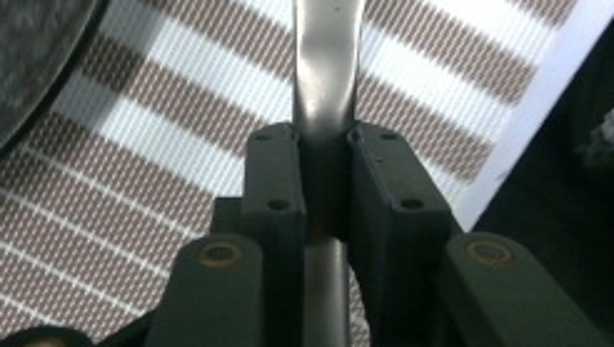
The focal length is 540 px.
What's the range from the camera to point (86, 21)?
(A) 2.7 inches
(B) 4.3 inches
B
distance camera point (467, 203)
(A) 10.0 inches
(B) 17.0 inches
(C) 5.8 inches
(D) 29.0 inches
C
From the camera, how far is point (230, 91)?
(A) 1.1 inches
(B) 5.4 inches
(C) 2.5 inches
B
